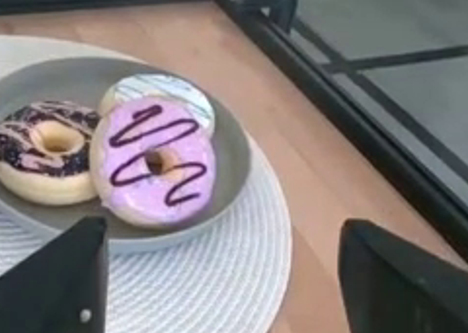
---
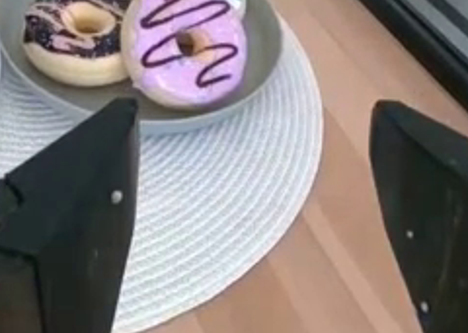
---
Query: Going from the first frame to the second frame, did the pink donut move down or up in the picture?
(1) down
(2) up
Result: (2)
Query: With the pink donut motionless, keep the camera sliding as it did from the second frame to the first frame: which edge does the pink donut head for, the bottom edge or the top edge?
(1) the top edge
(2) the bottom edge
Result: (2)
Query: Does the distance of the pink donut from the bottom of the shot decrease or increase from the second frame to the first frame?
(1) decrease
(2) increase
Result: (1)
